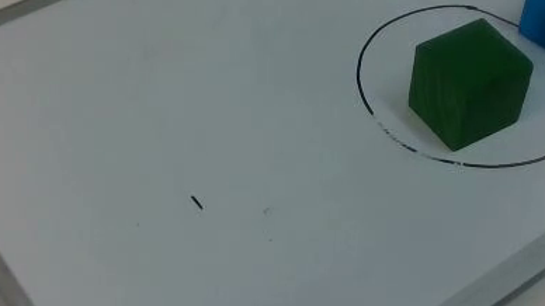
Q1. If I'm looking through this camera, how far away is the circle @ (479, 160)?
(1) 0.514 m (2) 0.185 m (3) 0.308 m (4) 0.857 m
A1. (1)

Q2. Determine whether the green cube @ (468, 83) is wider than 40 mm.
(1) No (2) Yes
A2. (2)

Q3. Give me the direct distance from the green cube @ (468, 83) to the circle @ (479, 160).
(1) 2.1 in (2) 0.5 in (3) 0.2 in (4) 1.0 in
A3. (1)

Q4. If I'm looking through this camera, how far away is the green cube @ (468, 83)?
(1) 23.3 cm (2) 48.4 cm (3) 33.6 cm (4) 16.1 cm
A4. (2)

